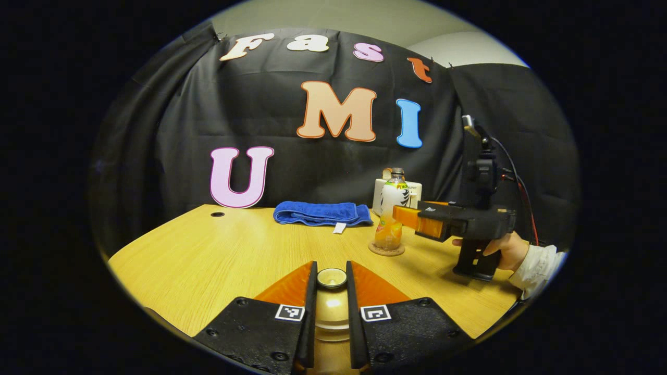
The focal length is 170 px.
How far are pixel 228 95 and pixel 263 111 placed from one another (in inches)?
9.70

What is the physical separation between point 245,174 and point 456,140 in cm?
122.7

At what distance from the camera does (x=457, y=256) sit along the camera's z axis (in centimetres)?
28.2

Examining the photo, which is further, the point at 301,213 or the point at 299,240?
the point at 301,213

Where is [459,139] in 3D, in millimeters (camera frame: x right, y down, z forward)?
(822, -373, 805)

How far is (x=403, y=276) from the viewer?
24.0cm

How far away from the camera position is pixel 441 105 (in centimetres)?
78.1

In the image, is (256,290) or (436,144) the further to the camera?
(436,144)

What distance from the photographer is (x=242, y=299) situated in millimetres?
69

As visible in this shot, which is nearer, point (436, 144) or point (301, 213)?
point (301, 213)

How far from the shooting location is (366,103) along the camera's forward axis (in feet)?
2.345

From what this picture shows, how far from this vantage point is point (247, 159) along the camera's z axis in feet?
2.197

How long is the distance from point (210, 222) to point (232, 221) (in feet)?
0.263

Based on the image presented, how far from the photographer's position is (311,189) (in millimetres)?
737

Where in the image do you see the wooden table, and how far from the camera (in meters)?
(208, 255), 0.243 meters

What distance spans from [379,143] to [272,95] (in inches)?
22.73

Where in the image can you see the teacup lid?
(331, 278)

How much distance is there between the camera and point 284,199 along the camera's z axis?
2.358 feet

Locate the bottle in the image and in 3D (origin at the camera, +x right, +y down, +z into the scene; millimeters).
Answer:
[387,208], at (118, 44, 338)

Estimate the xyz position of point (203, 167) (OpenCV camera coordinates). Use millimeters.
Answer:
(-607, -120, 608)
